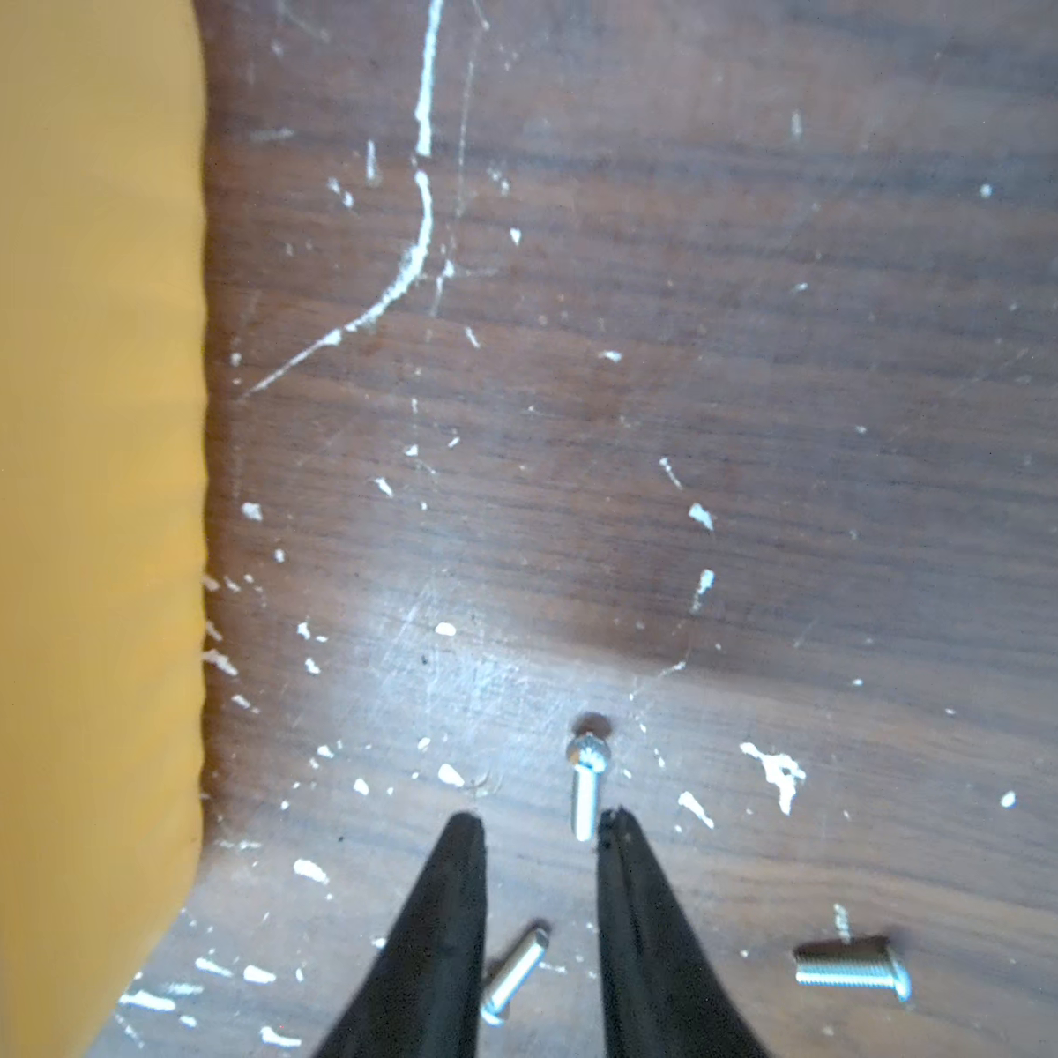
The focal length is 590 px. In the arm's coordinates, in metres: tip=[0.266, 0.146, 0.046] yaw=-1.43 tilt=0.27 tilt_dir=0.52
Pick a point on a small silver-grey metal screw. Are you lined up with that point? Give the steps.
Small silver-grey metal screw: pixel (586, 755)
Where the gripper would land: (551, 720)
Offset right in the picture ≈ 0.008 m
Offset up in the picture ≈ -0.006 m
Picture right, in the arm's axes = (cos(yaw), sin(yaw)) = (cos(-1.43), sin(-1.43)) = (0.140, -0.990)
Picture up, in the arm's axes = (-sin(yaw), cos(yaw)) = (0.990, 0.140)
Move = offset right · picture right + offset up · picture up = 0.008 · (0.140, -0.990) + (-0.006) · (0.990, 0.140) = (-0.005, -0.009) m
Goal = tip + move = (0.266, 0.146) + (-0.005, -0.009) = (0.261, 0.137) m
Distance to move = √((-0.005)² + (-0.009)²) = 0.010 m
Lined up (within 0.02 m)? 0.010 < 0.02, so yes
